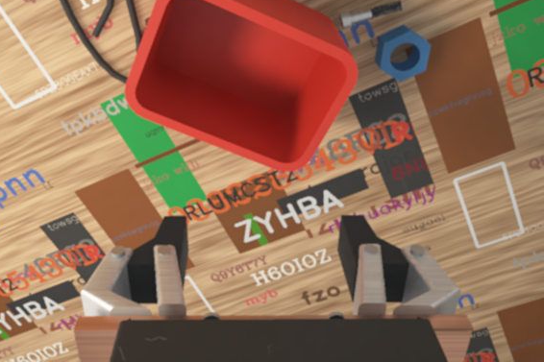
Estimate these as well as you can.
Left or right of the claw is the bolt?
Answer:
In this image, the bolt sits on the gripper's right.
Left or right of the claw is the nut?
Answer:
In this image, the nut sits on the gripper's right.
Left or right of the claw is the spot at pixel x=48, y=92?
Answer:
In this image, the spot at pixel x=48, y=92 sits on the gripper's left.
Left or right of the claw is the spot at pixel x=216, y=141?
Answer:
In this image, the spot at pixel x=216, y=141 sits on the gripper's left.
